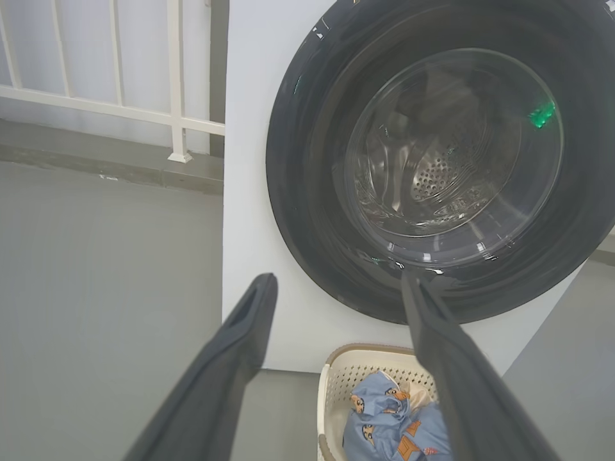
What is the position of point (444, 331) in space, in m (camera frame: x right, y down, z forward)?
(0.034, 0.025, 0.075)

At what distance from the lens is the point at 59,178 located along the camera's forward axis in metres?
1.137

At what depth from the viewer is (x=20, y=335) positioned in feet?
2.088

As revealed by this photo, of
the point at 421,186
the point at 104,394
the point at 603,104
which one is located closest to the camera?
the point at 603,104

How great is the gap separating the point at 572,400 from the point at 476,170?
63.1cm

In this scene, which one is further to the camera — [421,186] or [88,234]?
[88,234]

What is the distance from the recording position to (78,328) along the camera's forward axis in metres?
0.668

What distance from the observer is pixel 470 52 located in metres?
0.331

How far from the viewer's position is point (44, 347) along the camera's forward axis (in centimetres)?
62.3

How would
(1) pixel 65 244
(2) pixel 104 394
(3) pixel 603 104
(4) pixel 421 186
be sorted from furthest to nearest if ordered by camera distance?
(1) pixel 65 244 → (2) pixel 104 394 → (4) pixel 421 186 → (3) pixel 603 104

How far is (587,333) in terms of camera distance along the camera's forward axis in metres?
0.837

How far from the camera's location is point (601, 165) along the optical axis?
34.3cm

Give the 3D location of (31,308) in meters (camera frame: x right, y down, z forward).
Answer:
(-0.556, 0.159, 0.690)

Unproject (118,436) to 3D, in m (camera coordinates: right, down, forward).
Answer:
(-0.287, 0.314, 0.511)

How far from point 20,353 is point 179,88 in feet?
2.502

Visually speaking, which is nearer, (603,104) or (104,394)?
(603,104)

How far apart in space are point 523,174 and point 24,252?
1082mm

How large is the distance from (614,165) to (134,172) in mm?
1216

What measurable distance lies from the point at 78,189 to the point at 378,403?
1128mm

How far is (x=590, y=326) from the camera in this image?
864mm

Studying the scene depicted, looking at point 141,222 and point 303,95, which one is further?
point 141,222

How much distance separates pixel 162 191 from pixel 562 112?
1142 mm

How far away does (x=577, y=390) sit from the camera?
0.667m
